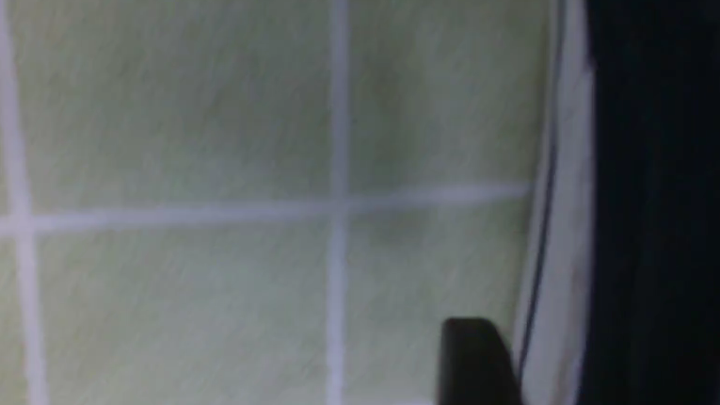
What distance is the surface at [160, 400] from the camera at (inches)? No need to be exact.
6 inches
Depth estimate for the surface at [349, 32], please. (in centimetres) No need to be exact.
13 centimetres
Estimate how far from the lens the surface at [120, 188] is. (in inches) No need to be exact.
5 inches
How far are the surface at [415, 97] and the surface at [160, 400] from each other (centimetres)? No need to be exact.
7 centimetres
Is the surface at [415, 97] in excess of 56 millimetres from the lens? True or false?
true
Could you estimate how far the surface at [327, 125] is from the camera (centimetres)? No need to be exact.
13 centimetres
